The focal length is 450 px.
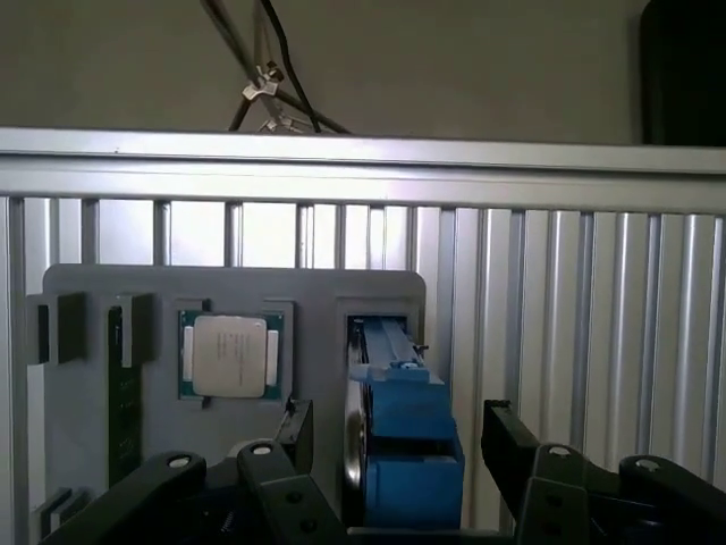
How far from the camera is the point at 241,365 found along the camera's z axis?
0.230 metres

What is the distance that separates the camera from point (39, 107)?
1002mm

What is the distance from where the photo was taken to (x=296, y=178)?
247 millimetres

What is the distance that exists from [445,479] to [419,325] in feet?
0.507

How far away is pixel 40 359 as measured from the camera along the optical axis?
0.217 metres

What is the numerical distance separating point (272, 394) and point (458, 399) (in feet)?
0.345

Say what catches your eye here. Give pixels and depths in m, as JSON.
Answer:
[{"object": "holder", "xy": [319, 295], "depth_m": 0.242}, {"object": "disk", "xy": [397, 449], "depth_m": 0.099}]

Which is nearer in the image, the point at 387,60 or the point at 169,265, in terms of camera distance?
the point at 169,265

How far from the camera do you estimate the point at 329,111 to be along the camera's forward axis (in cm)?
101.5

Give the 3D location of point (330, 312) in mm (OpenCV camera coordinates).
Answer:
(-19, 20, 242)

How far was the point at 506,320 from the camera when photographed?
0.255 meters

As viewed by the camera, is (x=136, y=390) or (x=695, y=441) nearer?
(x=136, y=390)

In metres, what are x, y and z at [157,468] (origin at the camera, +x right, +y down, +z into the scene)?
(-0.044, 0.041, 0.093)

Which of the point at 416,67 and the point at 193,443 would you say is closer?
the point at 193,443

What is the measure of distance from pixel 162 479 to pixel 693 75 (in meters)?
1.282

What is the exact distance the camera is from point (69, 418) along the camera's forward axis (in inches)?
9.54

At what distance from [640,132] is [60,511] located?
123.9 centimetres

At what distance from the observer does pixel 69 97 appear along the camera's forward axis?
3.282ft
